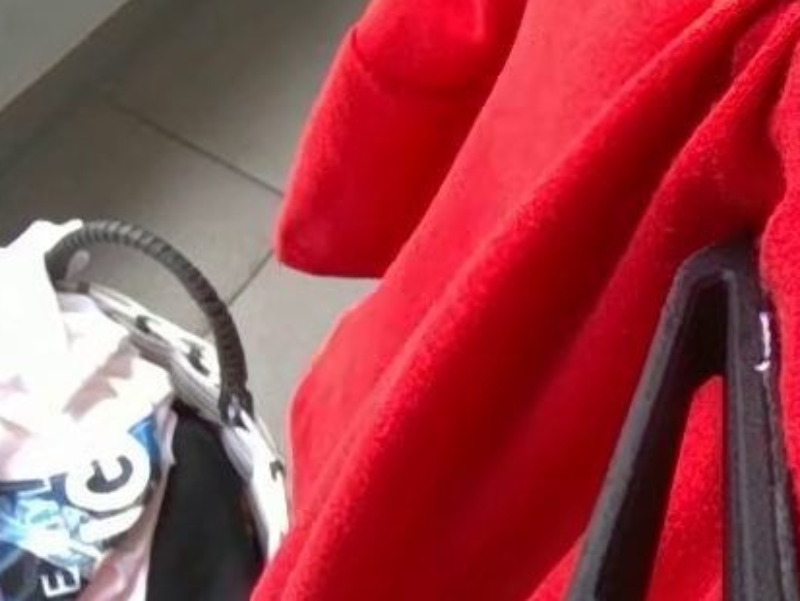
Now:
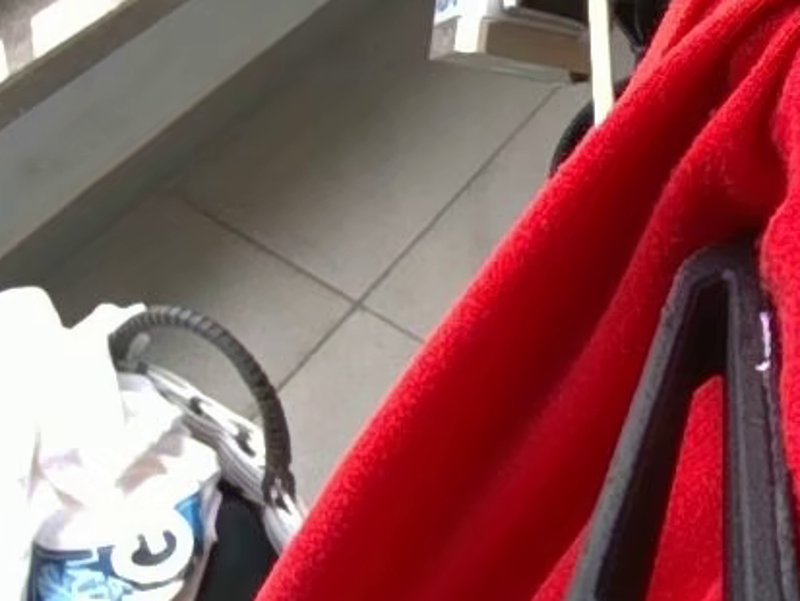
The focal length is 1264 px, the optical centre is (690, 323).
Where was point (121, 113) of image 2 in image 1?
[44, 17]
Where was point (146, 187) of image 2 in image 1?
[77, 94]
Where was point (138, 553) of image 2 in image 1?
[93, 480]
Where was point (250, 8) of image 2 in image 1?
out of view
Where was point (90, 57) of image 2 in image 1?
out of view
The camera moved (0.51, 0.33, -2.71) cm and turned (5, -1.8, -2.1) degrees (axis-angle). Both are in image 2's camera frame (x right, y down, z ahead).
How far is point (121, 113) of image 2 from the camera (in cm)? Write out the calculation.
Same point in image 1: (44, 17)
Lens distortion: small
Without the rotation = (44, 17) rotated by (-5, 1.8, 2.1) degrees = (113, 113)
Disparity in x = 113 - 121 = -8 px, too small to triangulate
Depth: about 114.0 cm
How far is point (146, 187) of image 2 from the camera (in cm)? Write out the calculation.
Same point in image 1: (77, 94)
Lens distortion: small
Without the rotation = (77, 94) rotated by (-5, 1.8, 2.1) degrees = (139, 188)
Disparity in x = 139 - 146 = -7 px, too small to triangulate
Depth: about 124.1 cm
